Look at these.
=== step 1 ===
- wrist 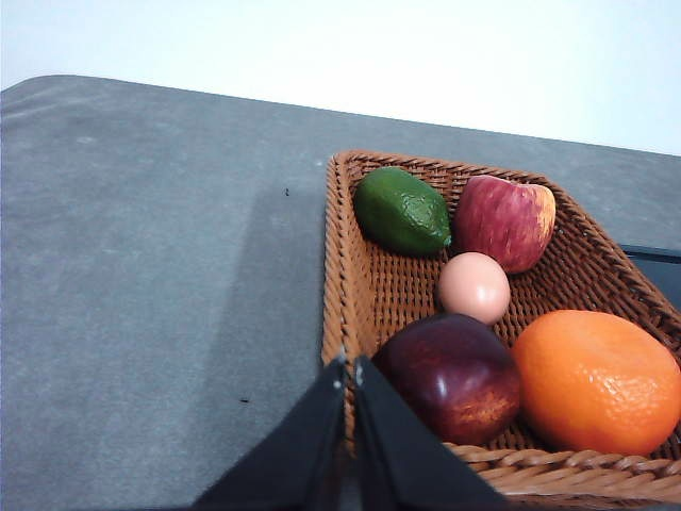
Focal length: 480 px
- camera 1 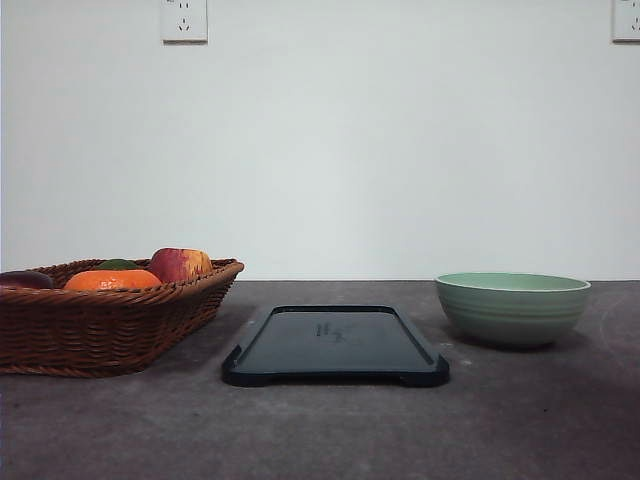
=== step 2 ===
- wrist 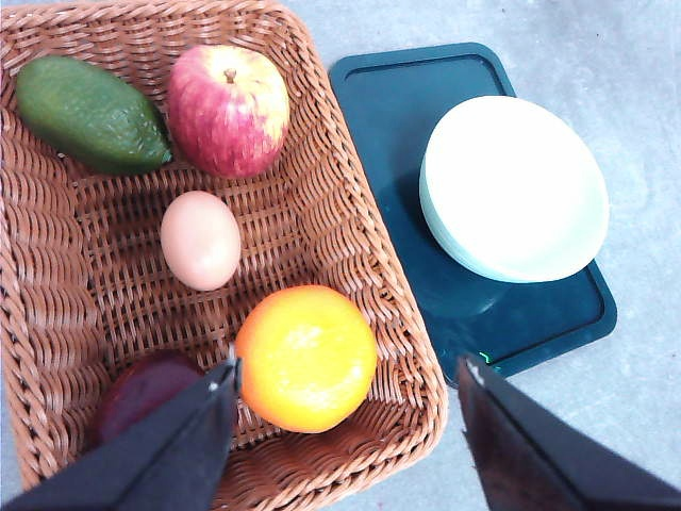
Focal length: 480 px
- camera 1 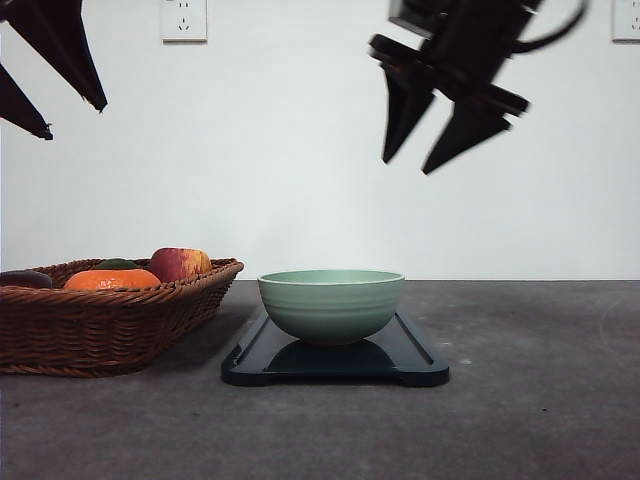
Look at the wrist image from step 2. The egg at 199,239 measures 4 cm across.
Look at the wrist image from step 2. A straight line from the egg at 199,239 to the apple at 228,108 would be 7 cm long.
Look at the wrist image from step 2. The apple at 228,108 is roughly 7 cm across.
